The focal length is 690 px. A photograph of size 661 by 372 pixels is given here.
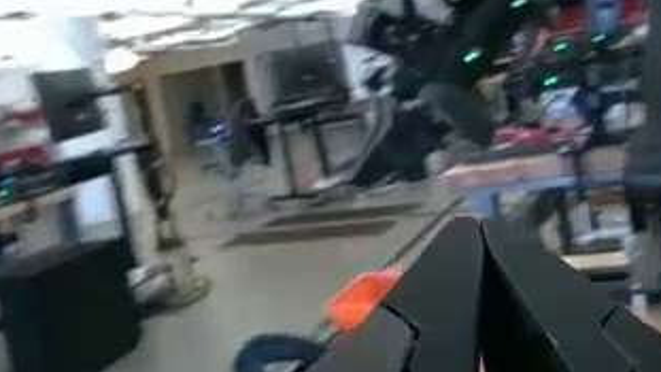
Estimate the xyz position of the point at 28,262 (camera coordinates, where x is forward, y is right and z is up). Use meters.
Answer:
(3.496, -1.403, -0.351)

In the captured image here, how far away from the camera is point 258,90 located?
5.124 m

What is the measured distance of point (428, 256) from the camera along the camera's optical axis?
0.291 ft

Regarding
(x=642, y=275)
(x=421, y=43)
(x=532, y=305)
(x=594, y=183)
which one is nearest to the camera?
(x=532, y=305)

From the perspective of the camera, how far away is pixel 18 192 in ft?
13.055

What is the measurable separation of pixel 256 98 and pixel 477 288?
5122mm

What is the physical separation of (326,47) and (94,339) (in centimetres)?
261.9

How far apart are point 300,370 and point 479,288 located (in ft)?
2.165

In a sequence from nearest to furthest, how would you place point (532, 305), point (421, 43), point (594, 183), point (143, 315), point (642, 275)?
1. point (532, 305)
2. point (421, 43)
3. point (642, 275)
4. point (594, 183)
5. point (143, 315)

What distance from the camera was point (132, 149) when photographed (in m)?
4.495

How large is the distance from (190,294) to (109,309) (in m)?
0.822

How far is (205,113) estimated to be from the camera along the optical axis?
505.3 centimetres

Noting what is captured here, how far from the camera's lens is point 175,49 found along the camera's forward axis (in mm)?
4988

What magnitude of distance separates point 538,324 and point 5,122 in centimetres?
449.8

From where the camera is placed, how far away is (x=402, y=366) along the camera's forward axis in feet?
0.205

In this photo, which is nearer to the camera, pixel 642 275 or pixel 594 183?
pixel 642 275

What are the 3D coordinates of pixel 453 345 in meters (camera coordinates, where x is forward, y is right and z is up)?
(0.066, 0.012, -0.015)

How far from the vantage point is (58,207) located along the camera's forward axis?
411.2 centimetres

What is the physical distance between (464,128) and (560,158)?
1257 millimetres

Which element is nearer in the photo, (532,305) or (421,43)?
(532,305)

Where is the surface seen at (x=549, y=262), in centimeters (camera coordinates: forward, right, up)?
(8.4, 2.7, -1.0)

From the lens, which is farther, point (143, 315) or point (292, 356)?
point (143, 315)

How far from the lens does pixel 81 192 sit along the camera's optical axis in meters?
4.227
